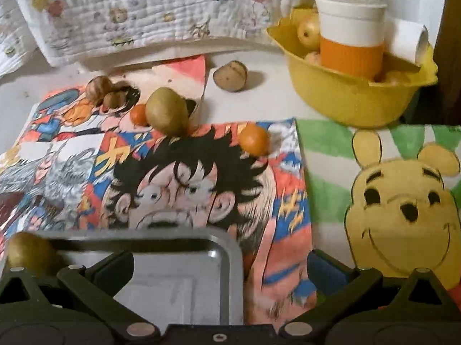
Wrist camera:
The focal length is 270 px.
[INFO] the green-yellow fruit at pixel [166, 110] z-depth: 13 inches
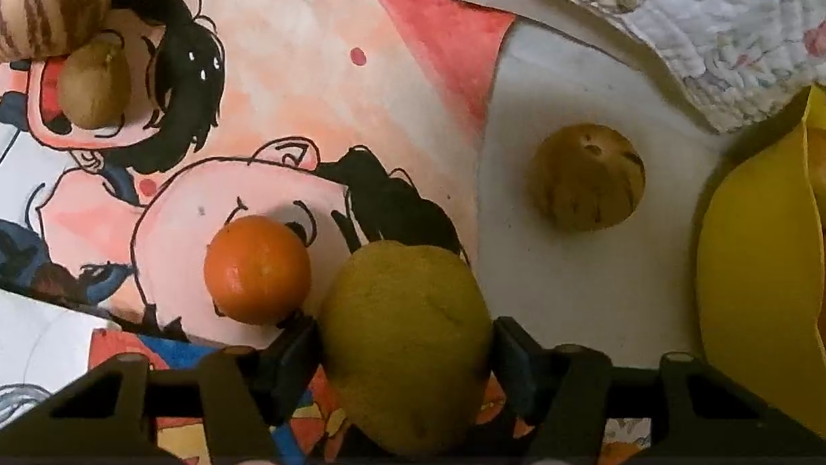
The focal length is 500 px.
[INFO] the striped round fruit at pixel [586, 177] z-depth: 8 inches
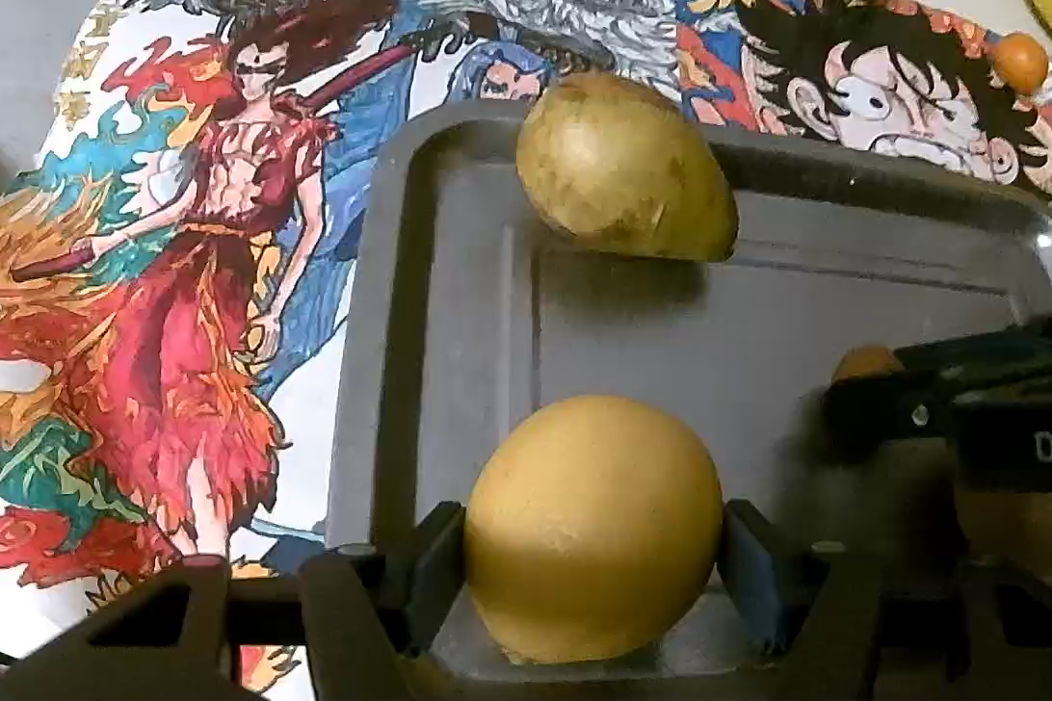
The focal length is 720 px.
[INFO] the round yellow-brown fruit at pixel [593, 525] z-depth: 5 inches
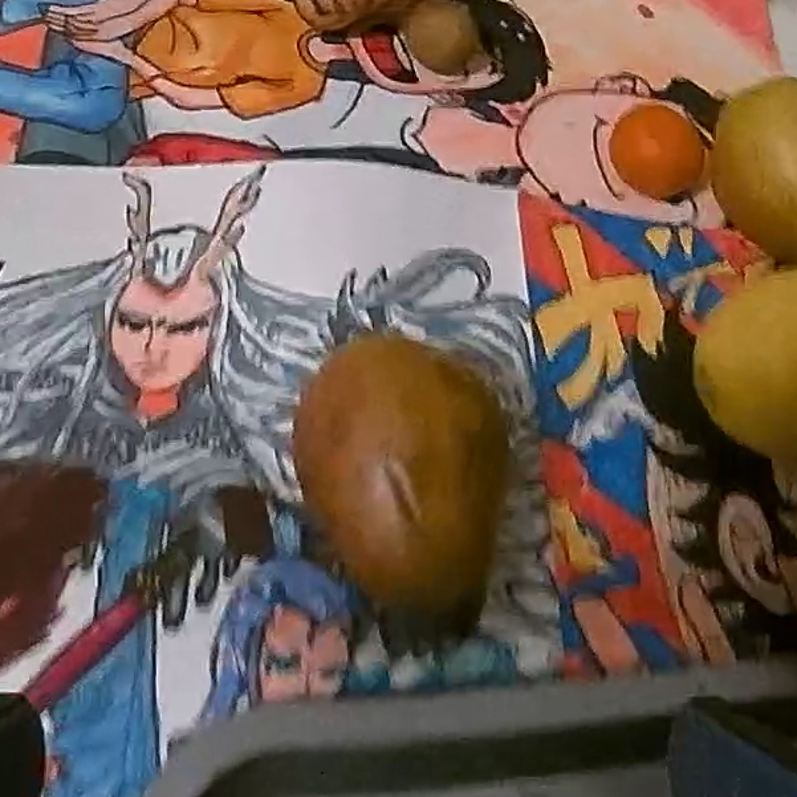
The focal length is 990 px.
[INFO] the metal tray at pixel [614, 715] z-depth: 9 inches
